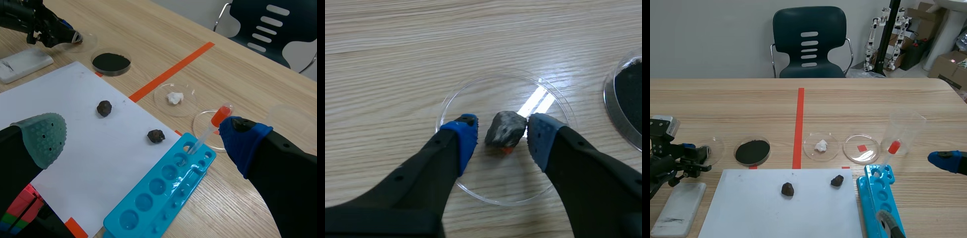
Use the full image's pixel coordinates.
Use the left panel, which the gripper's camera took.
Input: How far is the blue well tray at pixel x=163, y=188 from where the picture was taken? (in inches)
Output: 8.4 inches
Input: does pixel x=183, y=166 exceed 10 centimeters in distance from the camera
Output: Yes
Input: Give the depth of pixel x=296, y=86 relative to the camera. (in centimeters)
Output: 47.5 centimeters
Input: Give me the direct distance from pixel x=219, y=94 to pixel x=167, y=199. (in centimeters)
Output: 28.4 centimeters
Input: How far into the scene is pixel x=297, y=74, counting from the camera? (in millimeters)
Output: 511 millimeters
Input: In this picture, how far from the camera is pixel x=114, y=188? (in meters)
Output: 0.275 meters
